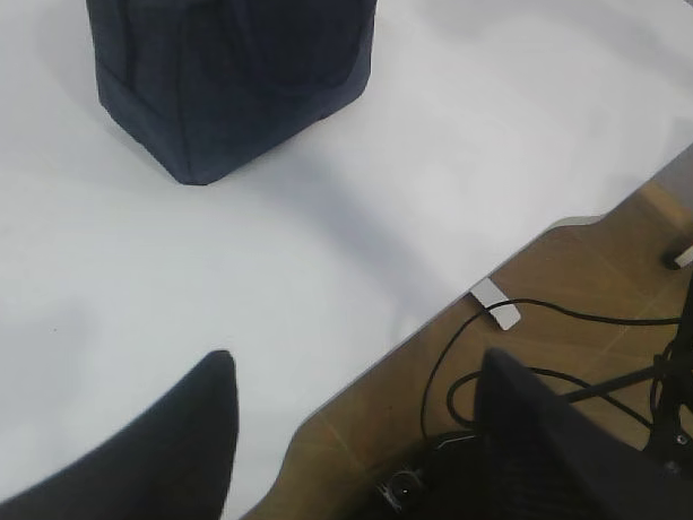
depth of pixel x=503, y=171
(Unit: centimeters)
53 centimeters

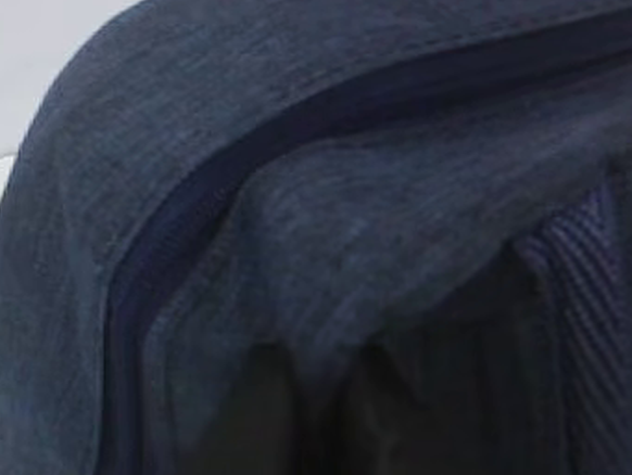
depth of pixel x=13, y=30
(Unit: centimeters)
40 centimeters

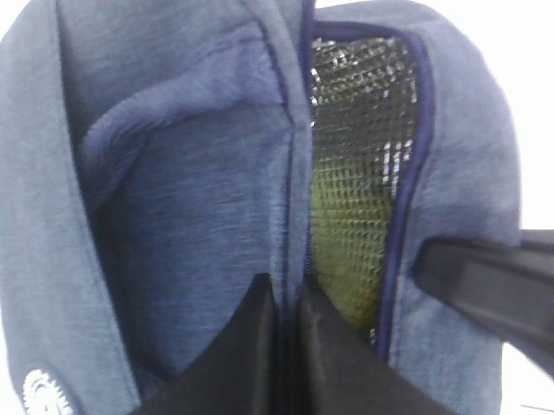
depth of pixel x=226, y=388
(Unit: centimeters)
7 centimeters

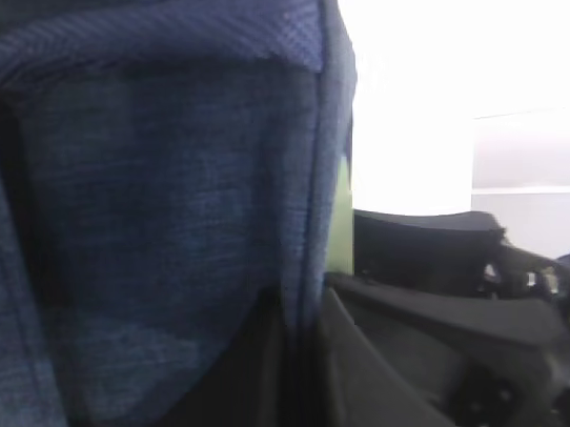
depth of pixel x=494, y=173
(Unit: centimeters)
104 centimeters

